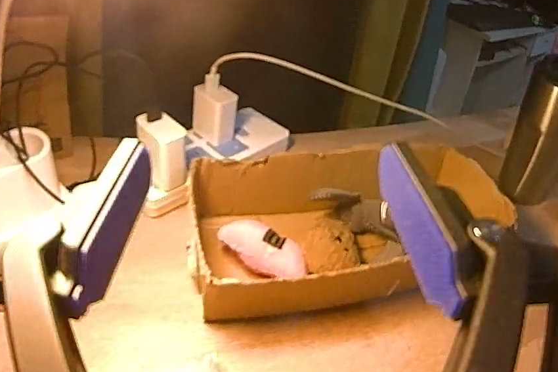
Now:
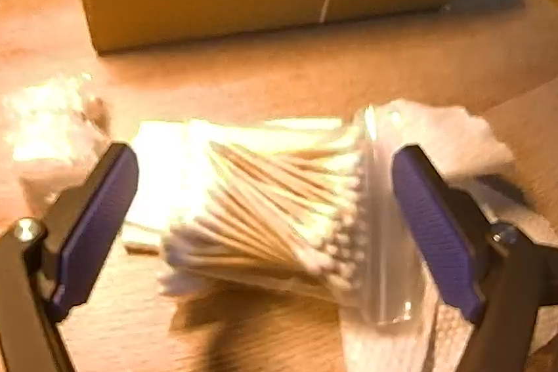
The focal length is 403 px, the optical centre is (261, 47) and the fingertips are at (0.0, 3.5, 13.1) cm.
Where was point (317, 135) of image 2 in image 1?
out of view
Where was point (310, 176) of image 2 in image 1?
out of view
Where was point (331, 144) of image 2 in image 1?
out of view
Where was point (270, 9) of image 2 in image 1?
[351, 296]
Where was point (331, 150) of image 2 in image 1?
out of view
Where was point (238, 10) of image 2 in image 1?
[327, 299]
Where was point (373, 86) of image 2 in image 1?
[424, 349]
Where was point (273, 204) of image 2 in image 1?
out of view
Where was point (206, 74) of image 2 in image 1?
[297, 345]
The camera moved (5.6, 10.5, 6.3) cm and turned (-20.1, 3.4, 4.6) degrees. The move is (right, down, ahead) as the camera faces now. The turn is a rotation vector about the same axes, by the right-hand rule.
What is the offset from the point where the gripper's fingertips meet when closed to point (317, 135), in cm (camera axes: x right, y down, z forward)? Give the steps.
Match in image 1: out of view, so can't triangulate
Estimated depth ≈ 15.0 cm
Right of the camera = (x - centre x) · depth / focal length = (317 - 261) · 15.0 / 403 = 2.1 cm
Down from the camera = (y - centre y) · depth / focal length = (135 - 47) · 15.0 / 403 = 3.3 cm
From the fingertips = (right, down, depth) - fingertips = (2.1, 3.3, 15.0) - (0.0, 3.5, 13.1) = (2.1, -0.2, 1.9) cm
Between the fingers? no
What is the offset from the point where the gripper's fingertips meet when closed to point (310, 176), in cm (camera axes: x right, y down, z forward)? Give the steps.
Match in image 1: out of view, so can't triangulate
Estimated depth ≈ 13.6 cm
Right of the camera ≈ 1.7 cm
Down from the camera ≈ 4.6 cm
From the fingertips = (right, down, depth) - fingertips = (1.7, 4.6, 13.6) - (0.0, 3.5, 13.1) = (1.7, 1.1, 0.5) cm
Between the fingers? maybe
